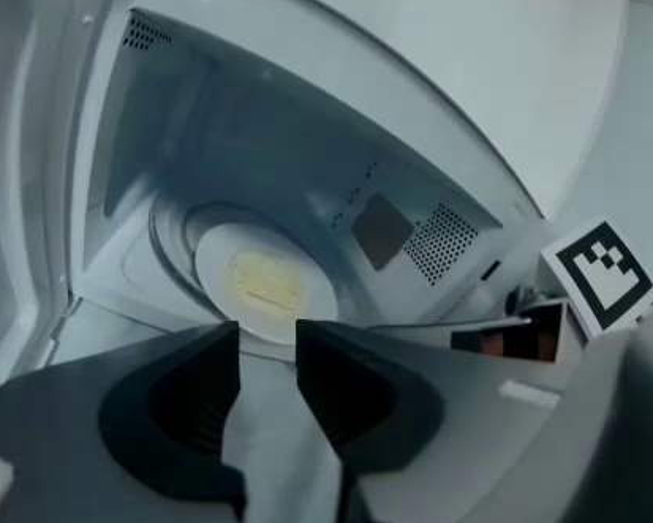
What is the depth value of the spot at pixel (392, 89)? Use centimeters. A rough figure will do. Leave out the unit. 9
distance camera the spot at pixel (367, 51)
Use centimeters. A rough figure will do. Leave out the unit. 8
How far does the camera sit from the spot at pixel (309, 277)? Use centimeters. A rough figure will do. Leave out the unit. 27
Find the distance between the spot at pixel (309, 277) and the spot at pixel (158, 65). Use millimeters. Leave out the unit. 242
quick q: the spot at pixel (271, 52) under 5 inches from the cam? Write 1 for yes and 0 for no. 1
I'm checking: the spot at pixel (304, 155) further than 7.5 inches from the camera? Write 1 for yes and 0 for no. 1
